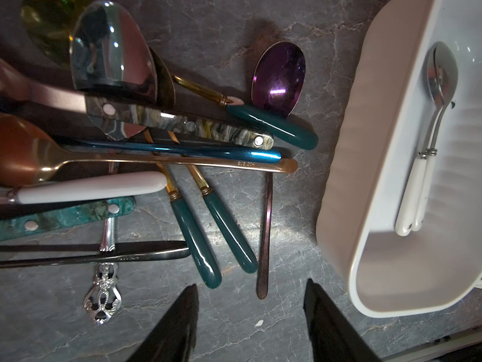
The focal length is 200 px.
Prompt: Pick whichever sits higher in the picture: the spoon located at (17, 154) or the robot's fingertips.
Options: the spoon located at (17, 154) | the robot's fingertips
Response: the spoon located at (17, 154)

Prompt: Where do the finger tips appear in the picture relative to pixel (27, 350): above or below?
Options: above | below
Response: above

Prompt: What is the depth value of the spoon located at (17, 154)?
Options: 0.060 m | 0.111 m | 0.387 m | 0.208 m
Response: 0.111 m

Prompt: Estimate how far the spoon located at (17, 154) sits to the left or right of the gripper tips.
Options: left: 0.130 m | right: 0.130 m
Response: left: 0.130 m

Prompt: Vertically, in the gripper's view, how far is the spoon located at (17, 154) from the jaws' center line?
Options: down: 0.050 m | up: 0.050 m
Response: up: 0.050 m

